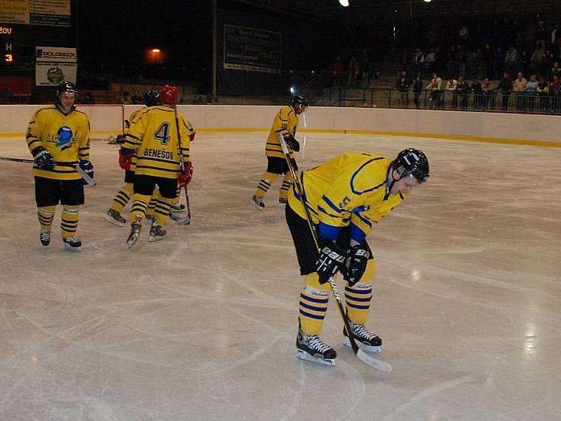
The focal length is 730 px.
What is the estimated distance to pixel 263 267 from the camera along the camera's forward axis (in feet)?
16.8

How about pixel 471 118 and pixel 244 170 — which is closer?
pixel 244 170

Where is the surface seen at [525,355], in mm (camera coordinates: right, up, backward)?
(1185, -698, -3542)

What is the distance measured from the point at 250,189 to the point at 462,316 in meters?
4.84

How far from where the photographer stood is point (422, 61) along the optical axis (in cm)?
2062

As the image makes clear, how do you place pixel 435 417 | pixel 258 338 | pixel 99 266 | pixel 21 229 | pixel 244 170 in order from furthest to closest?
pixel 244 170 → pixel 21 229 → pixel 99 266 → pixel 258 338 → pixel 435 417

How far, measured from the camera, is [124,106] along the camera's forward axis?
52.8 feet

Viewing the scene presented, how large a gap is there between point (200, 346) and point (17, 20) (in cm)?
1591

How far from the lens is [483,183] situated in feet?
31.6

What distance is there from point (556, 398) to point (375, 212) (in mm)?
1074

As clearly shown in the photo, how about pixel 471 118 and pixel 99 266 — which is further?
pixel 471 118

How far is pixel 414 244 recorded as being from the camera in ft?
19.5

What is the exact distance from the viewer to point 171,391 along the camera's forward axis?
3.02 meters

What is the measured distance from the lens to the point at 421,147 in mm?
14592

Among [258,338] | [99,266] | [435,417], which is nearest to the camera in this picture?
[435,417]

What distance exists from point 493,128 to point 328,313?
510 inches

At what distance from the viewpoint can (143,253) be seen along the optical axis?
547 cm

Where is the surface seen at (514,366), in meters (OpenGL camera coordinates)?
(1.08, -0.72, -3.38)

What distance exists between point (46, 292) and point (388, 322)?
6.75 feet

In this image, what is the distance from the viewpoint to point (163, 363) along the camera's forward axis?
3.32 meters

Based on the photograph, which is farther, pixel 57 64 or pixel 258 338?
pixel 57 64

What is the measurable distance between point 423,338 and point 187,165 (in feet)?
8.68

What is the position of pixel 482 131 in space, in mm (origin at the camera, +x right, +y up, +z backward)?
(4499, 1763, -16322)
